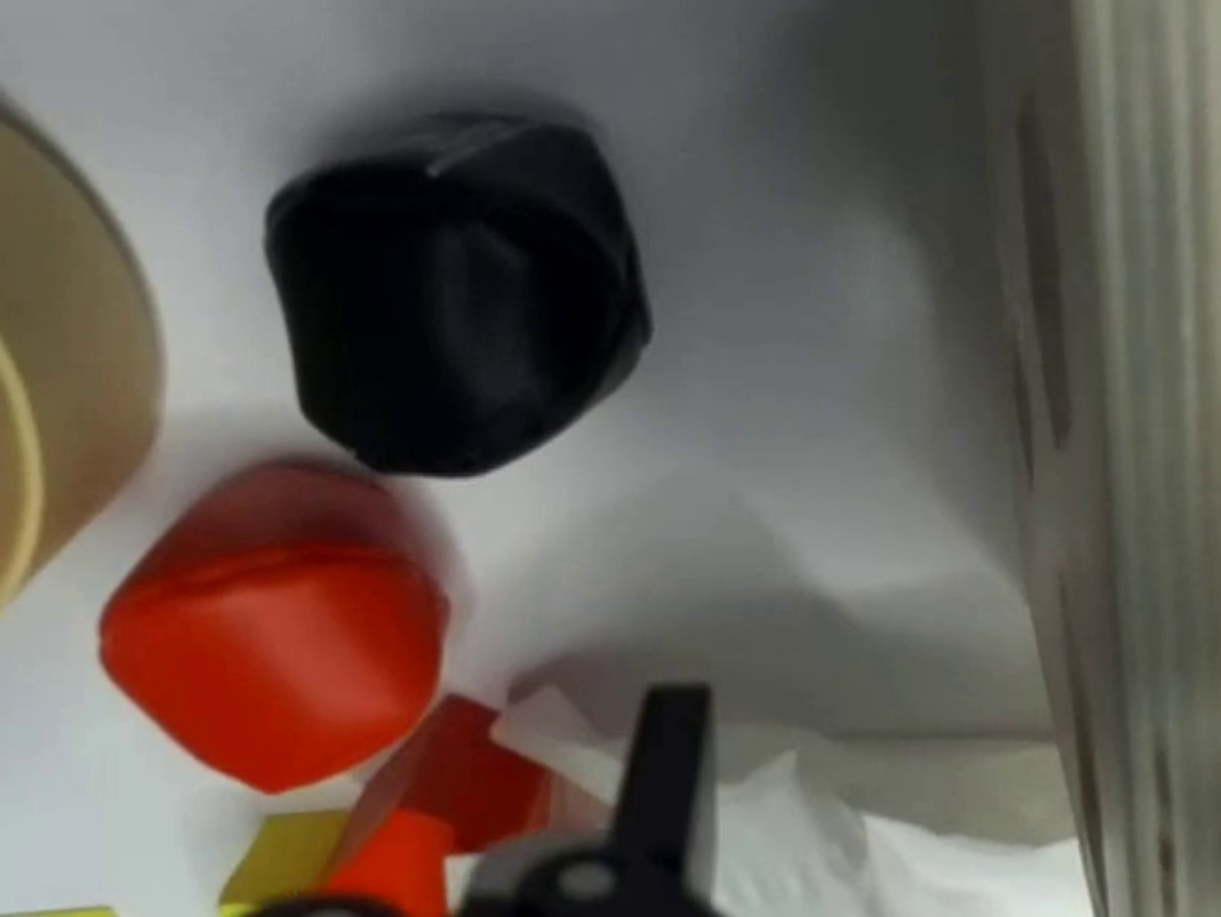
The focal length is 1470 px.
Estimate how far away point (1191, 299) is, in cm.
12.2
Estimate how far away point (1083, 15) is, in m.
0.112
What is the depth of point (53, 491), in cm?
22.7
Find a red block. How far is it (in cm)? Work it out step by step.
Pixel: (277, 615)
Edges: (176, 742), (404, 514)
Size in the image = sqrt((404 - 176)**2 + (742 - 514)**2) = 322 px
Actual size ~ 5.4 cm
Distance = focal length * actual size / size in the image = 1470 * 5.4 / 322 = 24.7 cm
